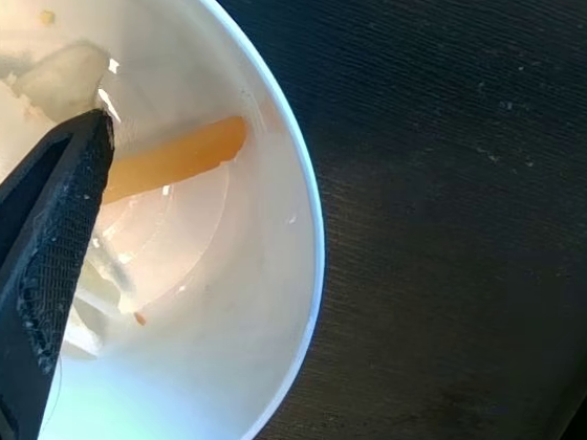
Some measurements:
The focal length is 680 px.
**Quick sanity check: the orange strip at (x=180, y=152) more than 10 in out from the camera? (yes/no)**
No.

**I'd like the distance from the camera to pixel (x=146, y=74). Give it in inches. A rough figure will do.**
5 in.

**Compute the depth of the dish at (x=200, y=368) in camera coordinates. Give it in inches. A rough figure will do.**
5 in.

